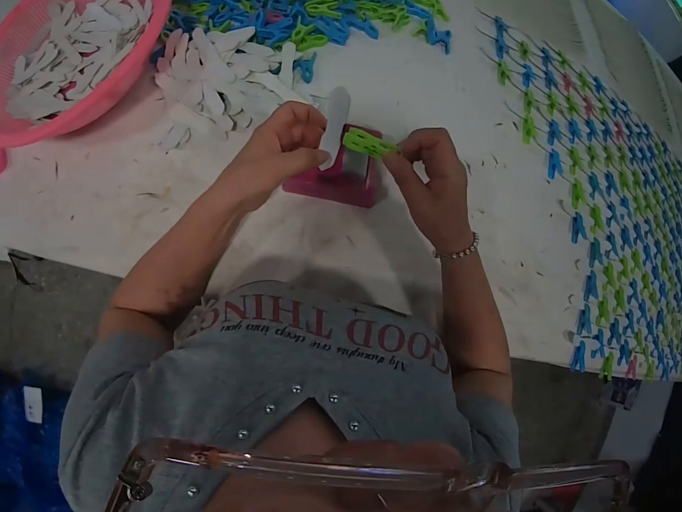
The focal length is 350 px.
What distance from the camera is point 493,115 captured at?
0.501 meters

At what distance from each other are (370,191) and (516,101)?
350 millimetres

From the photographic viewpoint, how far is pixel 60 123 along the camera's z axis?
11.53 inches

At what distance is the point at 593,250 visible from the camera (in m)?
0.516

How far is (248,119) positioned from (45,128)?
26.8cm

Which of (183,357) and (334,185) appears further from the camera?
(334,185)

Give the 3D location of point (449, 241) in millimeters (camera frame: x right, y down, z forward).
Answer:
(106, -14, 325)

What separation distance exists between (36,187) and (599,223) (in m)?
0.961

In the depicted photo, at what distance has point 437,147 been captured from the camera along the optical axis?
11.24 inches

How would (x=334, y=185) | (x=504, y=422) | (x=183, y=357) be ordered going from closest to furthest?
(x=183, y=357)
(x=504, y=422)
(x=334, y=185)

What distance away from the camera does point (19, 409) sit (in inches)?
28.63

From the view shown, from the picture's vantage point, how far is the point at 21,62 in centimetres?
31.6

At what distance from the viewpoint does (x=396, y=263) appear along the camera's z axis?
0.456 meters

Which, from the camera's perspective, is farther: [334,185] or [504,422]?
[334,185]

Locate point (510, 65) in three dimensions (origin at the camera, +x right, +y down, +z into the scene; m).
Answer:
(0.331, -0.346, 0.514)

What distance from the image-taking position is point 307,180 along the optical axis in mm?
405

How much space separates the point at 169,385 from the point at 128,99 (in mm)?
409

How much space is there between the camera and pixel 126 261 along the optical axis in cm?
38.3

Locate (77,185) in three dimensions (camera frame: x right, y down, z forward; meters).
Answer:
(-0.361, -0.108, 0.374)

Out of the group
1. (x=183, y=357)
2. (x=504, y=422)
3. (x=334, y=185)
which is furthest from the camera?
(x=334, y=185)

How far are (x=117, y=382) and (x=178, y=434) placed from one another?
0.064 meters

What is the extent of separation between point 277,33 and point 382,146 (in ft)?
0.885
